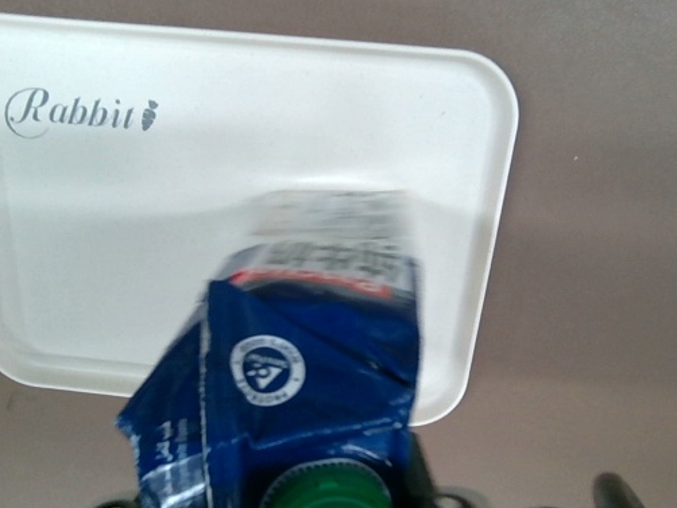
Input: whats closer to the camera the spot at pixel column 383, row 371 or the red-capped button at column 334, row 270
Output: The camera can't see the red-capped button from here.
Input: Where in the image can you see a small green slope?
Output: There isn't a small green slope in this view.
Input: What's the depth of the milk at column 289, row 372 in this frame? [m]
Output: 0.118 m
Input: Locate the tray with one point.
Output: column 100, row 210
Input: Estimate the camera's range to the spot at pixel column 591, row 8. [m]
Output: 0.258 m
